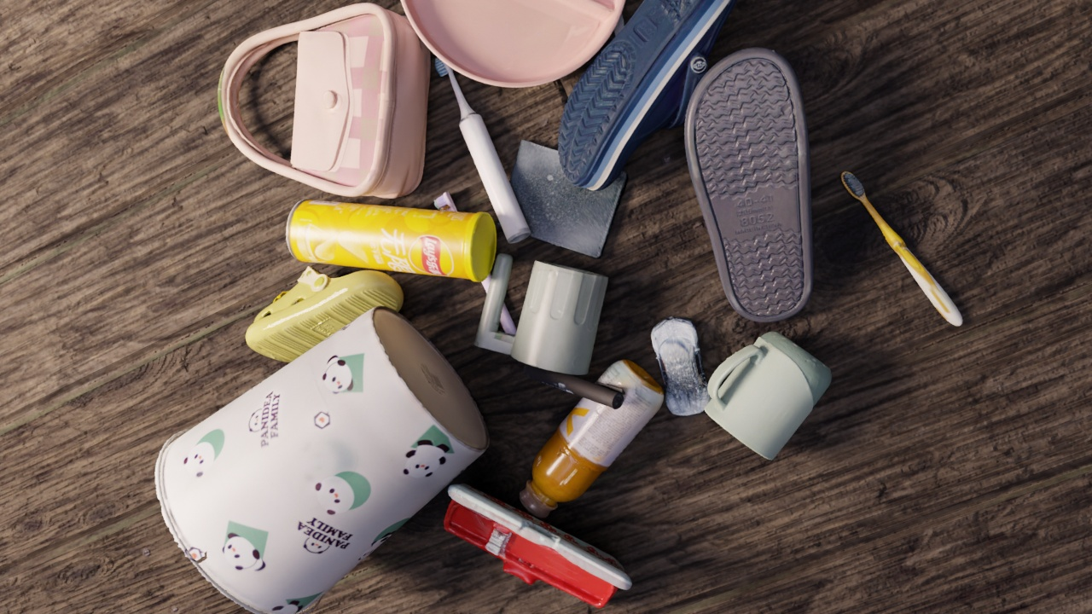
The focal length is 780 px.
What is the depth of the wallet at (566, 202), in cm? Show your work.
Edge pixels: (510, 179), (614, 215)
Physical size parallel to the image plane ≈ 11.6 cm
Size in pixels = √((614 − 510)² + (215 − 179)²) = 110 px
Depth = focal length × physical size / size in pixels = 780 × 11.6 / 110 = 82.3 cm
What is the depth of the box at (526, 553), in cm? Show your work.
Edge pixels: (448, 494), (631, 586)
Physical size parallel to the image plane ≈ 21.4 cm
Size in pixels = √((631 − 448)² + (586 − 494)²) = 205 px
Depth = focal length × physical size / size in pixels = 780 × 21.4 / 205 = 81.4 cm
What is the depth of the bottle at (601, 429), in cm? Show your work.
Edge pixels: (648, 373), (527, 511)
Physical size parallel to the image plane ≈ 19.2 cm
Size in pixels = √((648 − 527)² + (511 − 373)²) = 184 px
Depth = focal length × physical size / size in pixels = 780 × 19.2 / 184 = 81.4 cm
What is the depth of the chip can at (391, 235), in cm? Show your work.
Edge pixels: (285, 233), (496, 247)
Physical size parallel to the image plane ≈ 22.2 cm
Size in pixels = √((496 − 285)² + (247 − 233)²) = 211 px
Depth = focal length × physical size / size in pixels = 780 × 22.2 / 211 = 82.1 cm
